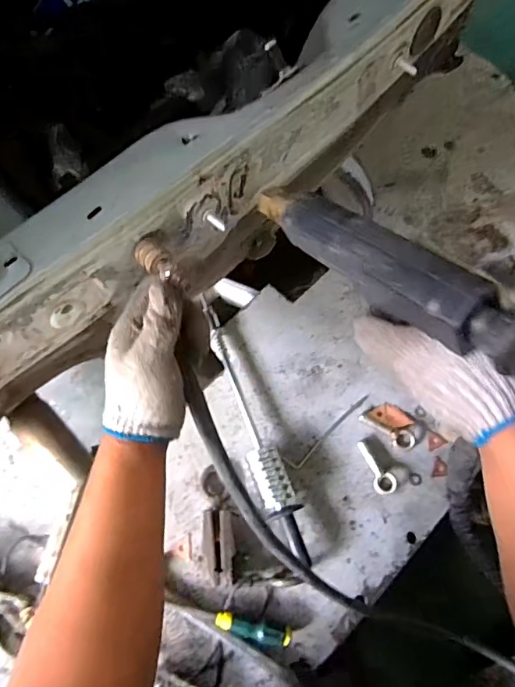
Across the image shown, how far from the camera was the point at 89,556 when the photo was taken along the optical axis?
1.182 ft

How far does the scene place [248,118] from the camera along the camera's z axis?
0.40 m

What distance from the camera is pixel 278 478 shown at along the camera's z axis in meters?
0.87

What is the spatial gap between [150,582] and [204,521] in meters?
0.49

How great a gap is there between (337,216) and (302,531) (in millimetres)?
722

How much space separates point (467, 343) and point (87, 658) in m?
0.33

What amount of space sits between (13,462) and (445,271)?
3.027 feet

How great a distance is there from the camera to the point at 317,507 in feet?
2.95

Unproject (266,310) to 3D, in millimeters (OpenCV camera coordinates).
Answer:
(19, -74, 1035)

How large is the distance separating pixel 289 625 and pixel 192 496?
0.910ft

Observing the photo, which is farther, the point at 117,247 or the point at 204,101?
the point at 204,101

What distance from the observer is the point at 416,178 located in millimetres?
1124

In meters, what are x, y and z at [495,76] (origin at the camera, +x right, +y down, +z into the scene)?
(0.626, -0.703, 1.234)

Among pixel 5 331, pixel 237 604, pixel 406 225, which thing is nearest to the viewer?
pixel 5 331

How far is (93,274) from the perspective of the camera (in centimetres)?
37.8

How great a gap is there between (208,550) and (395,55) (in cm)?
78.8

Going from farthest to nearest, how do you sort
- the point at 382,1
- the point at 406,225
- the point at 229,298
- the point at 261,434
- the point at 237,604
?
the point at 229,298
the point at 406,225
the point at 261,434
the point at 237,604
the point at 382,1

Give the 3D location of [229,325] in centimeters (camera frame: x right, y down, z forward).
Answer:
(-6.0, -3.8, 101.0)

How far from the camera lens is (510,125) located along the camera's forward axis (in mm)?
1193

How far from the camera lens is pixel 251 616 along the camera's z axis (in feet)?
2.69

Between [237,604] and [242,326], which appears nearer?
[237,604]

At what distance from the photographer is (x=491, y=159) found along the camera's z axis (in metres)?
1.16

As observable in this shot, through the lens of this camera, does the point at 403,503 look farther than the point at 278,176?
Yes
